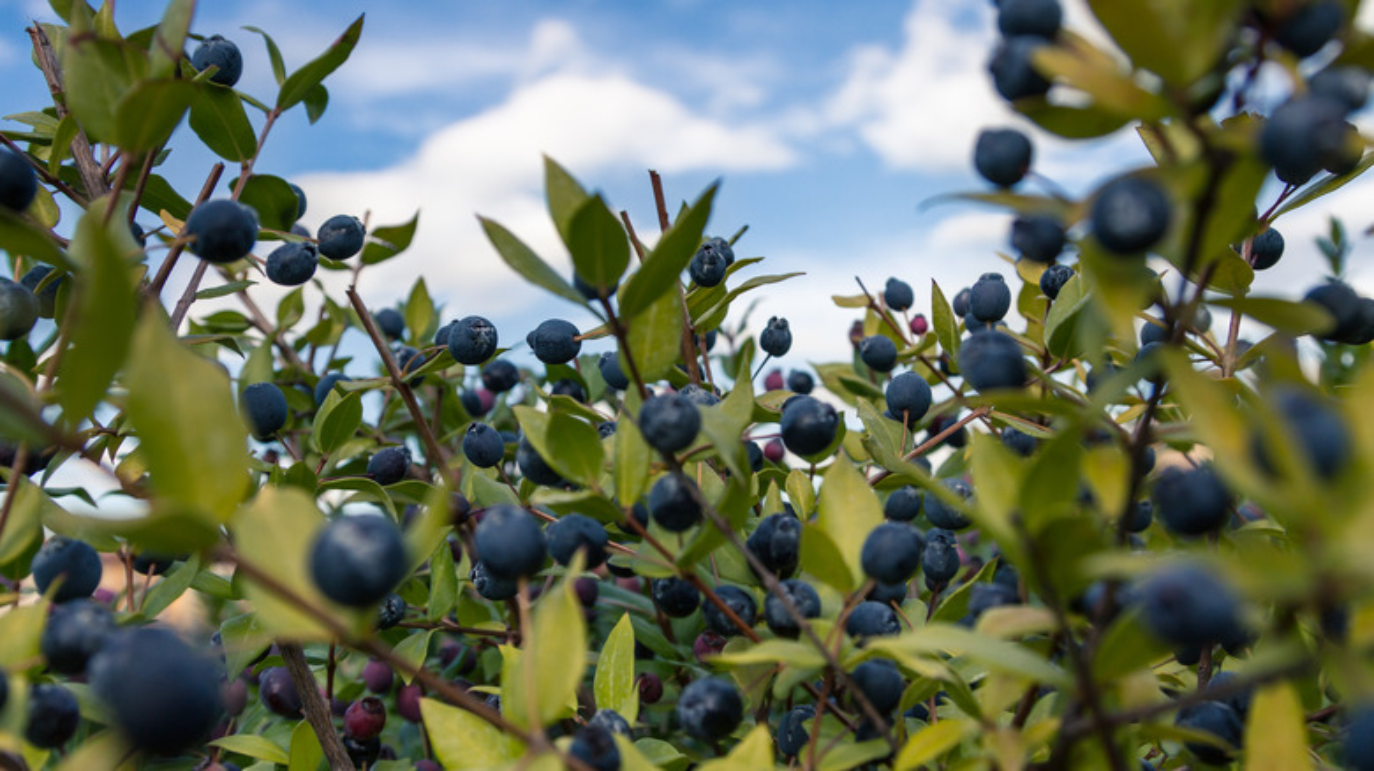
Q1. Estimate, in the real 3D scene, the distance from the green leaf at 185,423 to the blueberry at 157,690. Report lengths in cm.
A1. 2.1 cm

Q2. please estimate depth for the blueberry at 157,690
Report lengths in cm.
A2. 10.0 cm

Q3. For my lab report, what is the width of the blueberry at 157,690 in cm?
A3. 1.1 cm

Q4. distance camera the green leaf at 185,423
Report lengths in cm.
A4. 10.1 cm

